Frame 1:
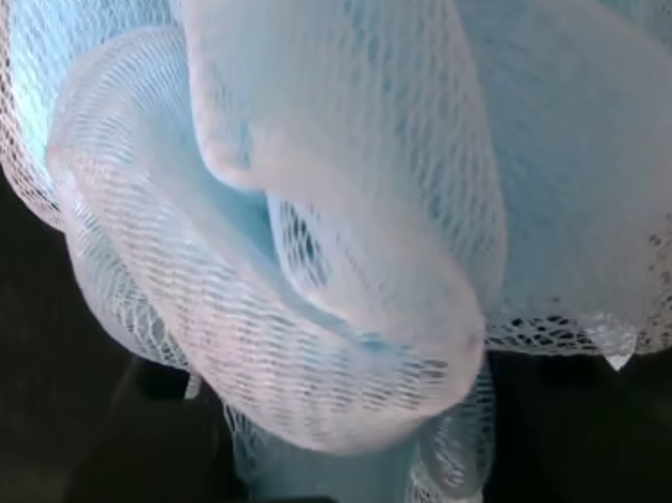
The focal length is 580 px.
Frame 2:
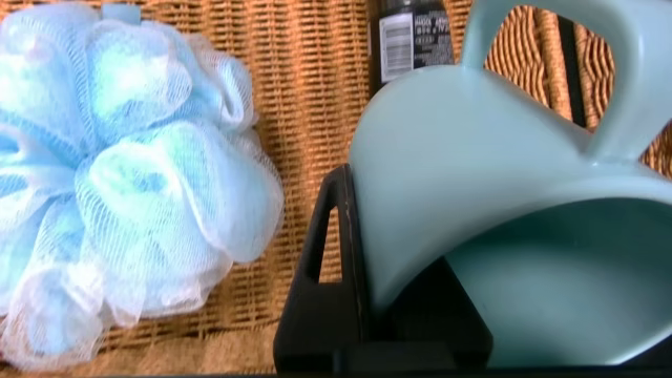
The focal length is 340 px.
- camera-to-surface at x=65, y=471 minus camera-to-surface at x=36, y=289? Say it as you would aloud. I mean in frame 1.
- Three centimetres
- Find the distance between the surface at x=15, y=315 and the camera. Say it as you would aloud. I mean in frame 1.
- Sixteen centimetres
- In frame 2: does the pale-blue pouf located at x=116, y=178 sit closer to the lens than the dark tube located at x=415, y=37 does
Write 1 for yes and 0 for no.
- 1
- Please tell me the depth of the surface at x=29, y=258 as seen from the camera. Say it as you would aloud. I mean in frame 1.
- Fifteen centimetres
